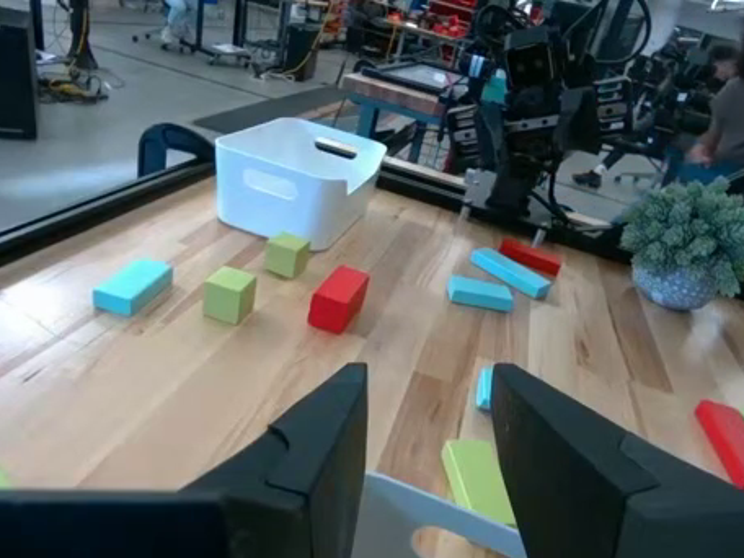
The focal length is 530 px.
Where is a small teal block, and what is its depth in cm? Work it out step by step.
Position in the image: (123, 294)
Edge pixels: (103, 309), (165, 263)
Span in the image = √((165 - 103)² + (309 - 263)²) = 77 px
Real span ≈ 5.8 cm
Distance from the camera = focal length · real span / span in the image = 530 · 5.8 / 77 = 39.9 cm
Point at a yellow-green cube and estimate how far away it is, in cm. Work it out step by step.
Position in the image: (229, 284)
Edge pixels: (220, 320), (237, 269)
Span in the image = √((237 - 220)² + (320 - 269)²) = 54 px
Real span ≈ 4.0 cm
Distance from the camera = focal length · real span / span in the image = 530 · 4.0 / 54 = 39.3 cm
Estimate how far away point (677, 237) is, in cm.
54.6
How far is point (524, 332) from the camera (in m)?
0.484
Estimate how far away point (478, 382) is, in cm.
39.2
